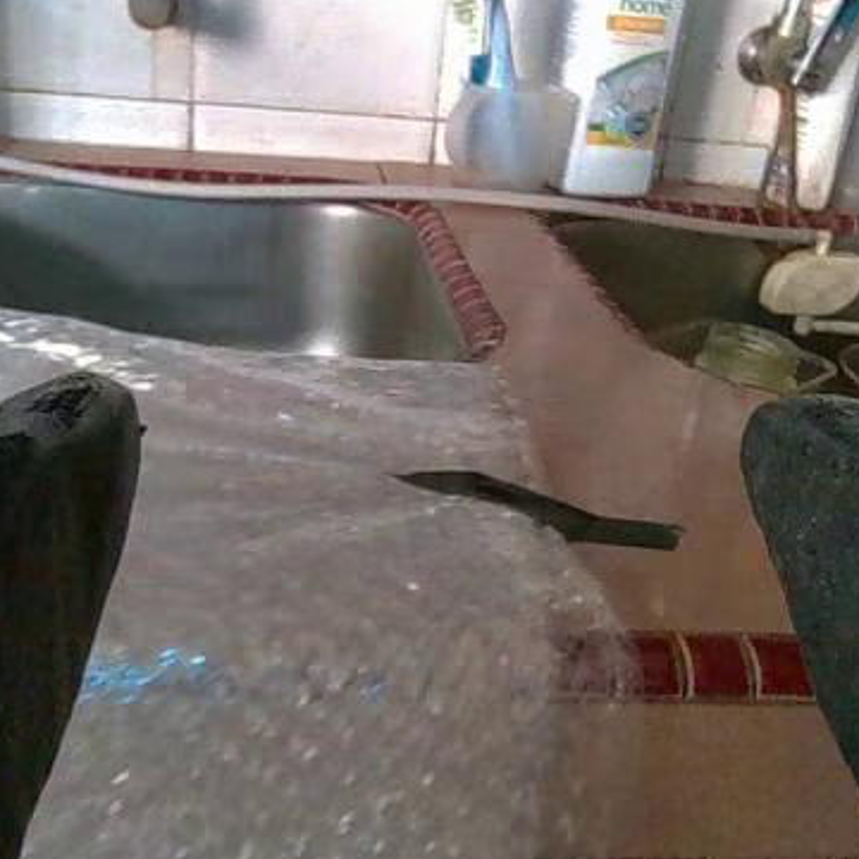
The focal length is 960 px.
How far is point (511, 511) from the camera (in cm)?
29.4
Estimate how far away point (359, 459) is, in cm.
30.4
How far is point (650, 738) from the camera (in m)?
0.251
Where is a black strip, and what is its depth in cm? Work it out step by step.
Pixel: (538, 507)
Opposite edges: (400, 474), (677, 547)
Size in pixels = √((677 − 400)² + (547 − 474)²) = 286 px
Actual size ≈ 9.2 cm
Depth = focal length × actual size / size in pixels = 960 × 9.2 / 286 = 30.9 cm
